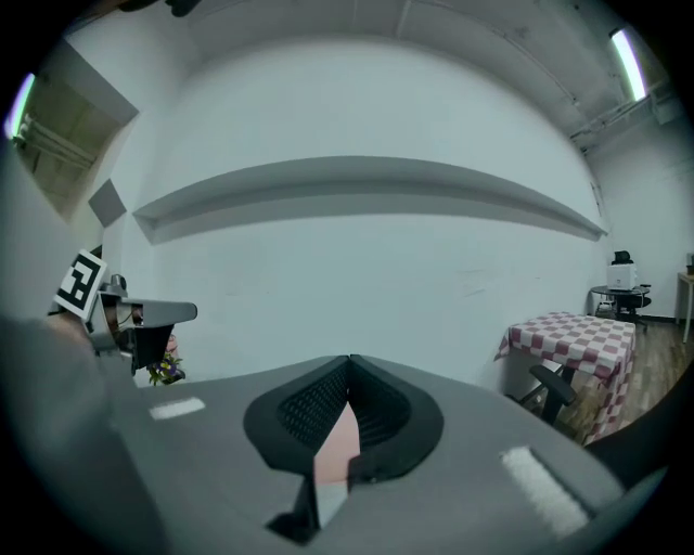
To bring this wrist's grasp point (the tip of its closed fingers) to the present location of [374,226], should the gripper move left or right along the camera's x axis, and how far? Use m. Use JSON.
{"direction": "right", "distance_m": 0.100}

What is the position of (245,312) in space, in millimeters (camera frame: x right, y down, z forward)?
(-419, 162, 575)

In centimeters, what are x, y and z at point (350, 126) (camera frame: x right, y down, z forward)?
(0.0, -52.4, 47.1)

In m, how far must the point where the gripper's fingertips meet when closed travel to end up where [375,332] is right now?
0.54

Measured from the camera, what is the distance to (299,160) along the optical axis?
465 millimetres

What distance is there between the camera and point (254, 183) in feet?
1.79

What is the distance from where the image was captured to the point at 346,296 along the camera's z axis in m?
0.60

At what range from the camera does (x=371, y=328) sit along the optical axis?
1.980 ft

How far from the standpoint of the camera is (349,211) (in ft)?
2.03

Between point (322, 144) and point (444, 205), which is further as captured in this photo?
point (444, 205)

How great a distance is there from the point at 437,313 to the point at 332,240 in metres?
0.52

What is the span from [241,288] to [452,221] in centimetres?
94.3

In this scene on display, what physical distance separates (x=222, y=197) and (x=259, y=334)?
2.027ft

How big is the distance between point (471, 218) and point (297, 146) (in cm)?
79.4

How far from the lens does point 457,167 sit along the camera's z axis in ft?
1.65

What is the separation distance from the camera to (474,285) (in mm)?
640

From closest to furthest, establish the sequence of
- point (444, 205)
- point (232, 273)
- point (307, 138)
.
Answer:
point (307, 138) → point (232, 273) → point (444, 205)

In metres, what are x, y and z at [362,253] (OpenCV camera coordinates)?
(0.045, -0.072, 0.615)

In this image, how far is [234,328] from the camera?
56.7 centimetres

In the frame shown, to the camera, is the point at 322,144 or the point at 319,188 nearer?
the point at 322,144

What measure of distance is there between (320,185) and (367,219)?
9.35 inches

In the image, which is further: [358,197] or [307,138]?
[358,197]

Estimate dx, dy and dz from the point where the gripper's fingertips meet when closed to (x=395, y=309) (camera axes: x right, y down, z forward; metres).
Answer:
(0.180, 0.093, 0.506)

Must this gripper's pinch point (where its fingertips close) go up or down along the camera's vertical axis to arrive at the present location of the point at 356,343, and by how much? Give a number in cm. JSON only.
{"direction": "down", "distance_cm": 22.0}

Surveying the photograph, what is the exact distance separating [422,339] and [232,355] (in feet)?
2.62

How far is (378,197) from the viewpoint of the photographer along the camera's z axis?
63.0 centimetres

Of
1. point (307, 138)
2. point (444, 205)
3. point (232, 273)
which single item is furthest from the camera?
point (444, 205)
